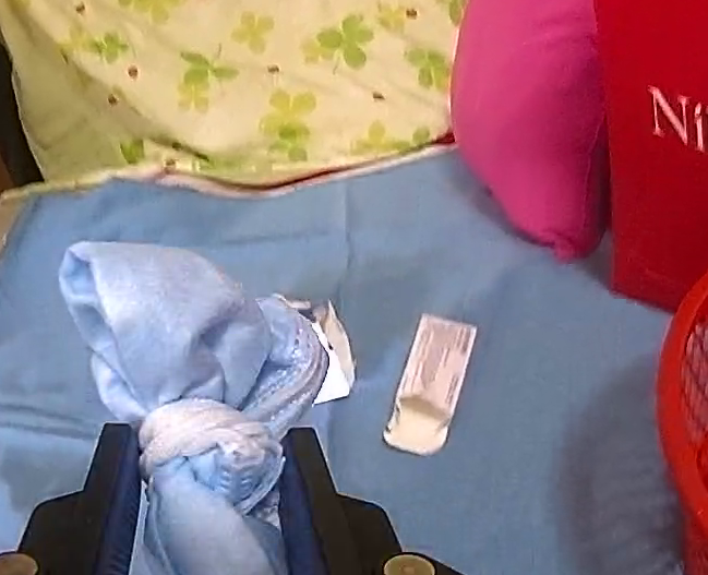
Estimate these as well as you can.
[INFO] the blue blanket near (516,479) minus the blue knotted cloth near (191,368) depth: 30.4 cm
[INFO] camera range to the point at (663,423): 26.2 cm
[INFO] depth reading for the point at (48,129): 123.3 cm
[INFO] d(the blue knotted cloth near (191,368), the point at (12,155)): 130.8 cm
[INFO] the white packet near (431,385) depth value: 46.9 cm
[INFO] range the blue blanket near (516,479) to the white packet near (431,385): 9.4 cm
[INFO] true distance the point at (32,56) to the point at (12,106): 12.9 cm
